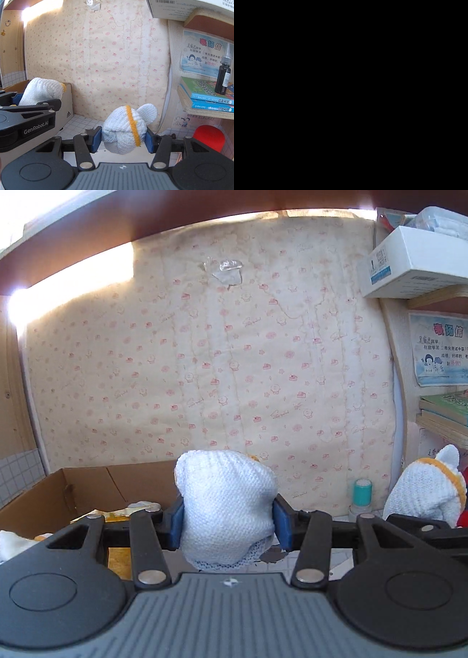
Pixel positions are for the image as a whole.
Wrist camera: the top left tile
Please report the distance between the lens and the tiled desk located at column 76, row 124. The distance between the lens and the tiled desk located at column 76, row 124 is 37.0 centimetres.
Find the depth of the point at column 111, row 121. The point at column 111, row 121 sits 12.3 centimetres from the camera.
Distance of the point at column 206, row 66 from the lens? Along the camera's viewing axis, the point at column 206, row 66 is 22.0 centimetres out.
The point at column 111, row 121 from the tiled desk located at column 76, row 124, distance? The distance from the point at column 111, row 121 to the tiled desk located at column 76, row 124 is 28.2 centimetres.
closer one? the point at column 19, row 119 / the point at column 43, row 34 Looking at the point at column 19, row 119 and the point at column 43, row 34, the camera sits closer to the point at column 19, row 119.
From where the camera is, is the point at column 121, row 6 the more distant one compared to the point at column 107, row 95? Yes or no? No
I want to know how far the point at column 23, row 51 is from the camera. The camera is separated from the point at column 23, row 51 by 42.3 centimetres.
